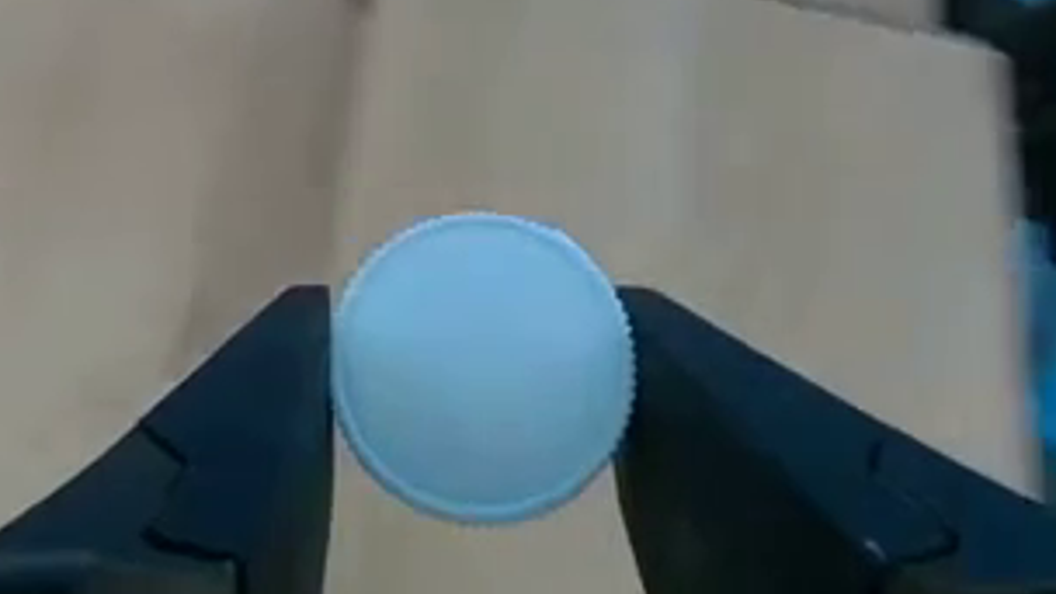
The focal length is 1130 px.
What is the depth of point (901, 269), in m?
0.318
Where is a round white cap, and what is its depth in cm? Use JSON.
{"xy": [484, 352], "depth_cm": 9.5}
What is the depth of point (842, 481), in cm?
6.8
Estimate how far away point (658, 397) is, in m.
0.088
